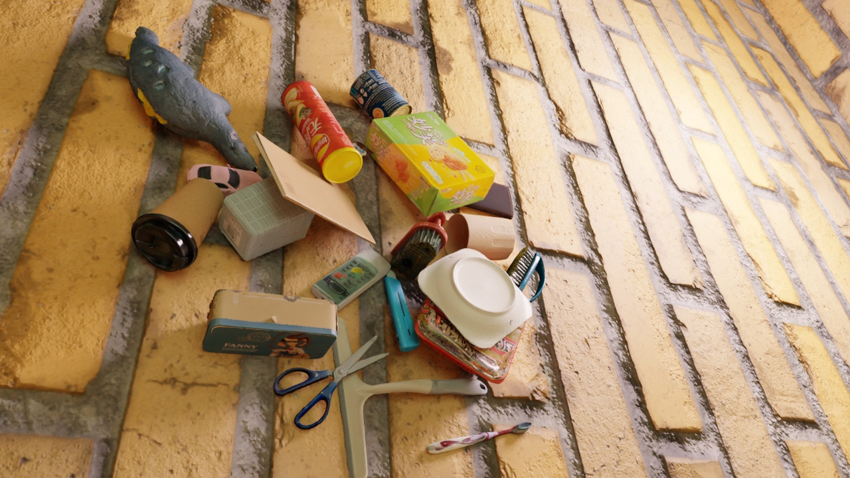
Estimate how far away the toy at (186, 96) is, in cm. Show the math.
Opposite edges: (128, 50), (257, 170)
True size parallel to the image plane ≈ 29.1 cm
Apparent size = √((257 − 128)² + (170 − 50)²) = 176 px
Focal length ≈ 610 px
Distance from the camera = focal length × true size / apparent size = 610 × 29.1 / 176 = 100.9 cm
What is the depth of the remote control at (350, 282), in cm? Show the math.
Opposite edges: (319, 298), (380, 255)
True size parallel to the image plane ≈ 12.0 cm
Apparent size = √((380 − 319)² + (298 − 255)²) = 75 px
Distance from the camera = focal length × true size / apparent size = 610 × 12.0 / 75 = 97.6 cm
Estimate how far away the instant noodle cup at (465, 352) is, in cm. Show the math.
Opposite edges: (414, 323), (515, 353)
True size parallel to the image plane ≈ 16.8 cm
Apparent size = √((515 − 414)² + (353 − 323)²) = 105 px
Distance from the camera = focal length × true size / apparent size = 610 × 16.8 / 105 = 97.6 cm
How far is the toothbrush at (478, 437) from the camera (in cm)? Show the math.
Opposite edges: (426, 450), (531, 426)
True size parallel to the image plane ≈ 15.9 cm
Apparent size = √((531 − 426)² + (450 − 426)²) = 108 px
Distance from the camera = focal length × true size / apparent size = 610 × 15.9 / 108 = 89.8 cm
